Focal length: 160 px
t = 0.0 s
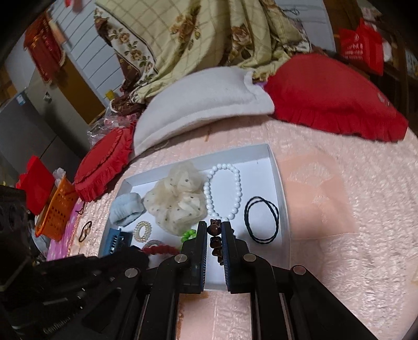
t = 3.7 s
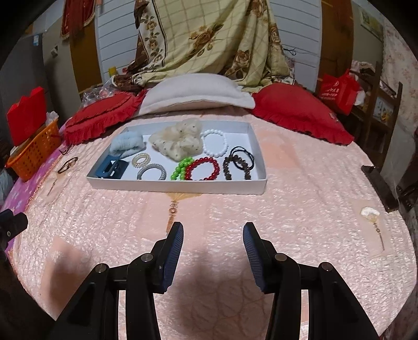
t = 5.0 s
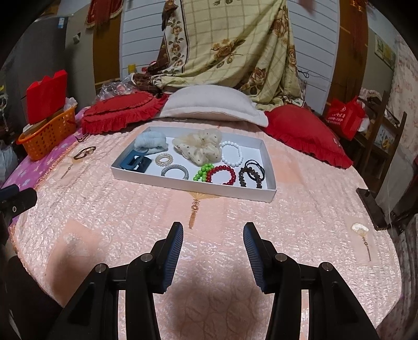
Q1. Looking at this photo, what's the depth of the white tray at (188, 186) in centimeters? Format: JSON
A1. {"result_cm": 30}

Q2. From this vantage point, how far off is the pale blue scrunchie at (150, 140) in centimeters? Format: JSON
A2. {"result_cm": 37}

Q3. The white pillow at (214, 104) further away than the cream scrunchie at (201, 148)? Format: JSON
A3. {"result": true}

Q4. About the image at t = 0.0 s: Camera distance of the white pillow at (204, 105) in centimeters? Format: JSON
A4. {"result_cm": 32}

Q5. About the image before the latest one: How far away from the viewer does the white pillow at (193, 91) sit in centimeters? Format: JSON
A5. {"result_cm": 44}

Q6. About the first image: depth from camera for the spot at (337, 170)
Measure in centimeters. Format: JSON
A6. {"result_cm": 20}

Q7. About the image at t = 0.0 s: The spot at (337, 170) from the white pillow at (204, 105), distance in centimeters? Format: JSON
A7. {"result_cm": 29}

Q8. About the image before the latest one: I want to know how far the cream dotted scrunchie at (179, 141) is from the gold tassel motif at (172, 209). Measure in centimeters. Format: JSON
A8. {"result_cm": 15}

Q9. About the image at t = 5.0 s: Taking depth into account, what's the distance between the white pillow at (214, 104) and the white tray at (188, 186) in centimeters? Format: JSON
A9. {"result_cm": 34}

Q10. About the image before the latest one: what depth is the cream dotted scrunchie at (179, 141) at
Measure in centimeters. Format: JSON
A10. {"result_cm": 32}

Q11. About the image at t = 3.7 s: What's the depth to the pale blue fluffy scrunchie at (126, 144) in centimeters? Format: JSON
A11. {"result_cm": 33}

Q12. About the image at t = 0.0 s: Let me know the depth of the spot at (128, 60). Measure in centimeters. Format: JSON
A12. {"result_cm": 64}

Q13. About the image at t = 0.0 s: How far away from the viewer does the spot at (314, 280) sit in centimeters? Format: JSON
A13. {"result_cm": 6}

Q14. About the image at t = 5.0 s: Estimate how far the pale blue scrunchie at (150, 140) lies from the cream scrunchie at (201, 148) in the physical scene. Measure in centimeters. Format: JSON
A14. {"result_cm": 13}

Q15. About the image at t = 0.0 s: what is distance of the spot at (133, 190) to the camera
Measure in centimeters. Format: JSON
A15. {"result_cm": 37}

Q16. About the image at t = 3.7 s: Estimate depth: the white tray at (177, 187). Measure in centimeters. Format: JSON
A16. {"result_cm": 26}

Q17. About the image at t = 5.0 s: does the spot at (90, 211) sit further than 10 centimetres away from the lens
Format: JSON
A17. {"result": true}

